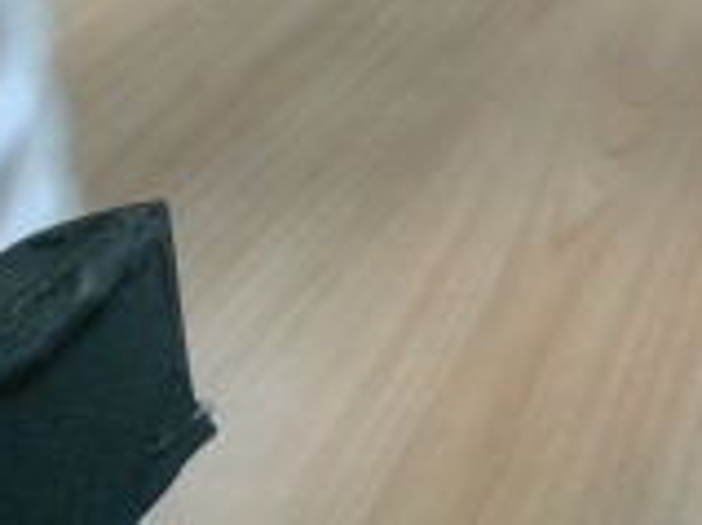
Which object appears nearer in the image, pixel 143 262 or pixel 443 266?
pixel 143 262

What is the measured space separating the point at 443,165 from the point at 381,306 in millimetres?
60

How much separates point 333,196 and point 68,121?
8.5 cm

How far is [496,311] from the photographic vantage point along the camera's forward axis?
25.3cm

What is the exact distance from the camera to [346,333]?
0.817ft

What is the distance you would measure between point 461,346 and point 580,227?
58 mm

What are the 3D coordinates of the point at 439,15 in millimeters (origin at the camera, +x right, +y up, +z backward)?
(33, 92, -355)

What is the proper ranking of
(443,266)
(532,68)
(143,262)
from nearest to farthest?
(143,262) < (443,266) < (532,68)

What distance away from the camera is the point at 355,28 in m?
0.347

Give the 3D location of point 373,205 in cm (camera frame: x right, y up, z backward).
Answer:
(0.7, 1.7, -28.2)

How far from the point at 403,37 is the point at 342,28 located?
22 millimetres

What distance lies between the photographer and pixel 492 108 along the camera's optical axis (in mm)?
315

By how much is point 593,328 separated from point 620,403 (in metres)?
0.025

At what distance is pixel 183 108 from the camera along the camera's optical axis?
0.313 metres

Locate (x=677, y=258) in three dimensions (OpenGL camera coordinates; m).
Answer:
(0.094, 0.001, -0.266)

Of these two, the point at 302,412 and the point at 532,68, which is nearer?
the point at 302,412

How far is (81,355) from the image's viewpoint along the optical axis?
0.264 feet

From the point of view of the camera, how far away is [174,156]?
298 mm

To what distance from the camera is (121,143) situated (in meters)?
0.302

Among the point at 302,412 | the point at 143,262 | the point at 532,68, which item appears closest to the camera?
the point at 143,262

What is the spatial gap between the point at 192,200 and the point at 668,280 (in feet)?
0.446

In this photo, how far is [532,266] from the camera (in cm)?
26.4
